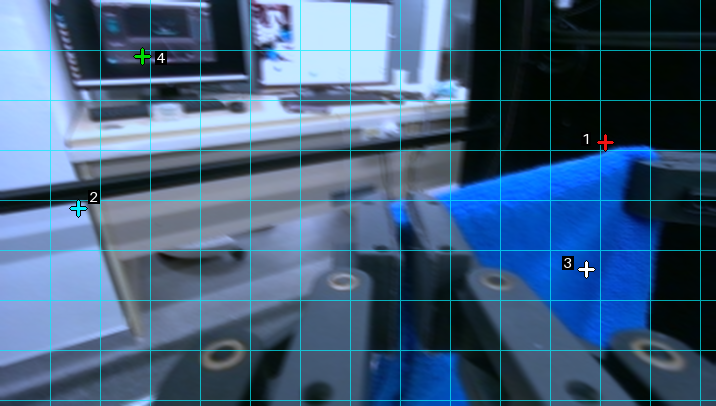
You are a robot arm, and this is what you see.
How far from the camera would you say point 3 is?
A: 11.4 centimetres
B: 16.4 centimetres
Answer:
B
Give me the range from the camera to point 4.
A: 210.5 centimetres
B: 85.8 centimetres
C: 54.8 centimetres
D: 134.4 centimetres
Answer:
D
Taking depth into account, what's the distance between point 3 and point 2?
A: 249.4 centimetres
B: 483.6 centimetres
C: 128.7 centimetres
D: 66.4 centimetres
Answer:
C
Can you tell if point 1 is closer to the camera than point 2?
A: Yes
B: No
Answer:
B
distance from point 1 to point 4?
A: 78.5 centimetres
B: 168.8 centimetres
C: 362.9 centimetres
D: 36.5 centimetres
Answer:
B
